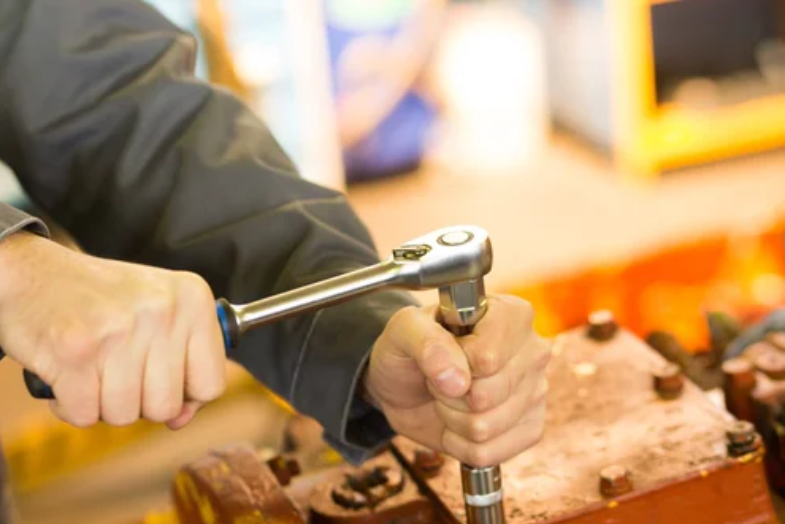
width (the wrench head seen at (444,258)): 3.0 cm.
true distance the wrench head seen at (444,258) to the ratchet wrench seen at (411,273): 1.9 cm.
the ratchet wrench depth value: 96.5 cm.
